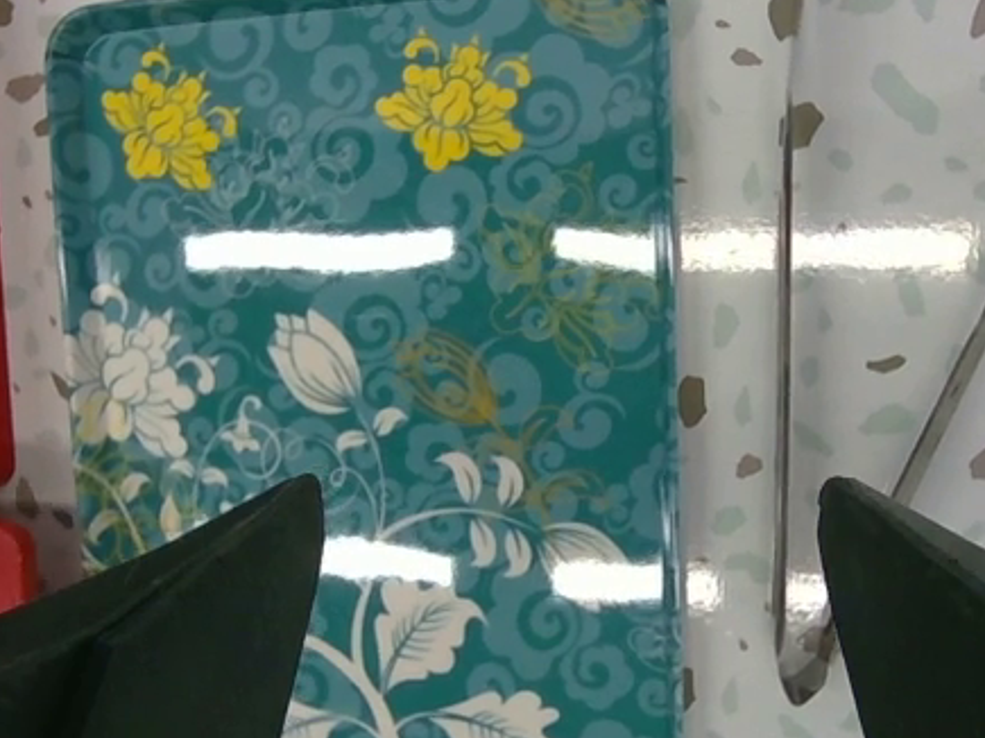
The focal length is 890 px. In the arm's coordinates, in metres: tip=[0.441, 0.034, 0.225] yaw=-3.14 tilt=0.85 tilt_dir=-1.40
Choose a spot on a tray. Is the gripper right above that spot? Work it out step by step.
Tray: at (365, 207)
Where the gripper would land: (676, 415)
Gap right in the picture ≈ -0.128 m
Gap up in the picture ≈ 0.085 m
Picture right, in the arm's axes = (cos(yaw), sin(yaw)) = (cos(-3.14), sin(-3.14)) = (-1.000, -0.002)
Picture up, in the arm's axes = (-sin(yaw), cos(yaw)) = (0.002, -1.000)
Move = gap right × picture right + gap up × picture up = -0.128 × (-1.000, -0.002) + 0.085 × (0.002, -1.000) = (0.128, -0.085) m
New position = tip + move = (0.441, 0.034) + (0.128, -0.085) = (0.569, -0.051) m
Length of the move = √(0.128² + (-0.085)²) = 0.154 m
Lined up (within 0.02 m)? 0.154 ≥ 0.02, so no
